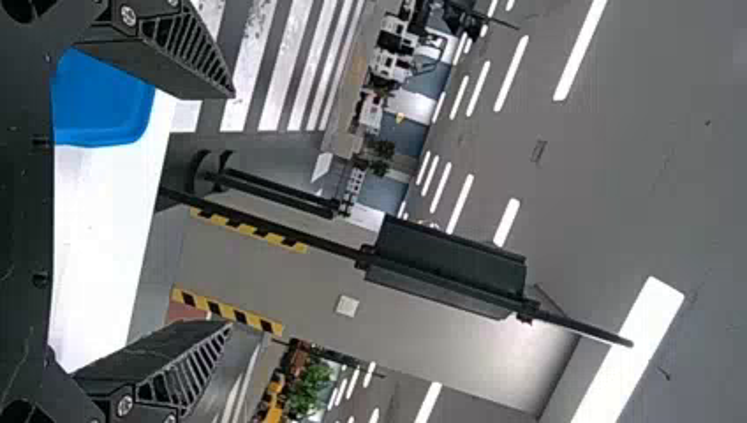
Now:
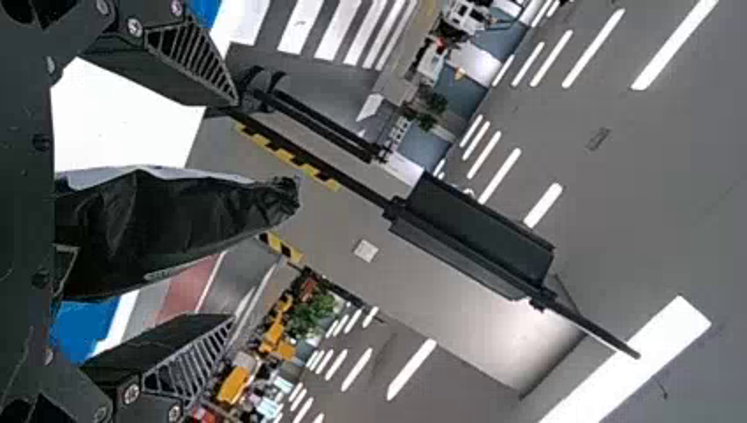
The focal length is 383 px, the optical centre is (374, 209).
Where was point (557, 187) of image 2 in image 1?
[515, 202]
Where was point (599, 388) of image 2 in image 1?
[607, 387]
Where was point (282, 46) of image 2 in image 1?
[225, 127]
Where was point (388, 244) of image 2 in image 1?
[367, 294]
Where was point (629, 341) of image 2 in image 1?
[620, 331]
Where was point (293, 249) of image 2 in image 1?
[274, 322]
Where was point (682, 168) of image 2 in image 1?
[617, 160]
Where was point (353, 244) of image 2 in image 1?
[333, 302]
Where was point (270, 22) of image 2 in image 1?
[208, 105]
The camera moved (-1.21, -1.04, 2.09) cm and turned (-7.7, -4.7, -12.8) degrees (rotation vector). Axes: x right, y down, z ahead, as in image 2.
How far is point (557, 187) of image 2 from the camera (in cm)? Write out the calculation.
Match in image 1: (515, 202)
Lens distortion: small
With the camera's turn undone = (515, 202) rotated by (7.7, 4.7, 12.8) degrees = (556, 186)
Disparity in x = 556 - 557 = -1 px, too small to triangulate
Depth: about 402.1 cm
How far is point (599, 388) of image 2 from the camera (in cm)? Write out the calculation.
Match in image 1: (607, 387)
Lens distortion: small
With the camera's turn undone = (607, 387) rotated by (7.7, 4.7, 12.8) degrees = (596, 384)
Disparity in y = 384 - 388 = -4 px, too small to triangulate
Depth: about 209.4 cm
